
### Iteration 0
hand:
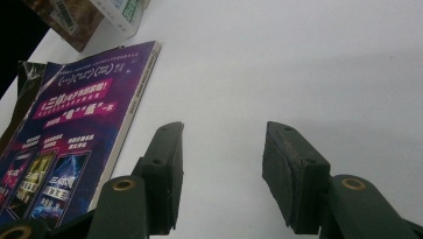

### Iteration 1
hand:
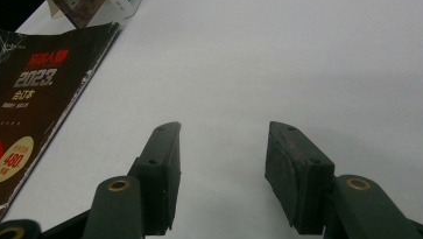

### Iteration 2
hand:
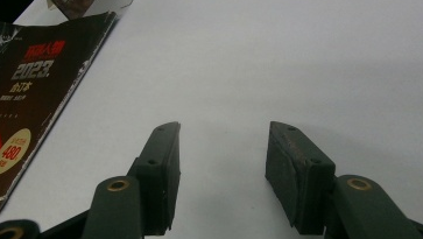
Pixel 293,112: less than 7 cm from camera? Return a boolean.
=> False
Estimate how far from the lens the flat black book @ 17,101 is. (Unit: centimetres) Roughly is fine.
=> ~26 cm.
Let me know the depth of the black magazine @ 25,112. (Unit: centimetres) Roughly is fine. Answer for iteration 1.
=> ~25 cm.
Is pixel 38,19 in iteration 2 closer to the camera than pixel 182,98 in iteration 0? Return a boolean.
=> False
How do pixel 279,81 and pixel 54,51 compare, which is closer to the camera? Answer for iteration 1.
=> Pixel 279,81.
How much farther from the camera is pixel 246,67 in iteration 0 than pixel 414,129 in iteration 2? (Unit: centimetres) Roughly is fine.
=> 8 cm.
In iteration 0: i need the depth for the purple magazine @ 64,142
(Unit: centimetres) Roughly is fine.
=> ~23 cm.
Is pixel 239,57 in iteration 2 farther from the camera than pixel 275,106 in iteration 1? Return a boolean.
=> True
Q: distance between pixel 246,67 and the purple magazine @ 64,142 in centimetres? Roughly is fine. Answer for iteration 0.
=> ~18 cm.
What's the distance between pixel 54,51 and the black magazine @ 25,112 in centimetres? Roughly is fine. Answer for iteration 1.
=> ~9 cm.
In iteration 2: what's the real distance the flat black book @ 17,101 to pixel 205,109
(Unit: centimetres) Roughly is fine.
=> ~23 cm.
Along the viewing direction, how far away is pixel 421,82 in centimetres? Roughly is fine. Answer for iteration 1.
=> ~12 cm.
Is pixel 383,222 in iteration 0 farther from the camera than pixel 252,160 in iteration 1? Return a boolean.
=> False
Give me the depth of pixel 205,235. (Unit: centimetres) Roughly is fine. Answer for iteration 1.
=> ~12 cm.
